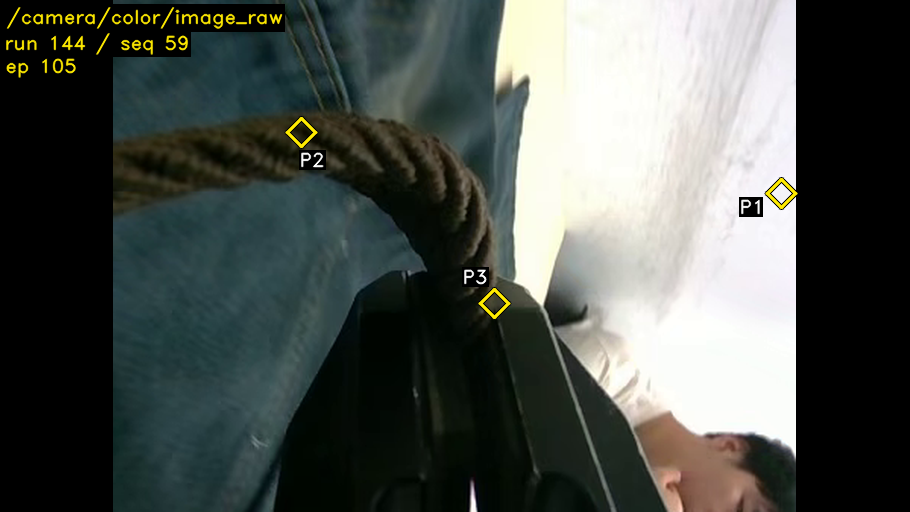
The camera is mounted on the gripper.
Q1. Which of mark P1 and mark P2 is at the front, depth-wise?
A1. I'd say mark P2.

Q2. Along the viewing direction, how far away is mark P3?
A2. Estimated at 7.6 cm.

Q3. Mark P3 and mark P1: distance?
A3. Roughly 80.7 cm.

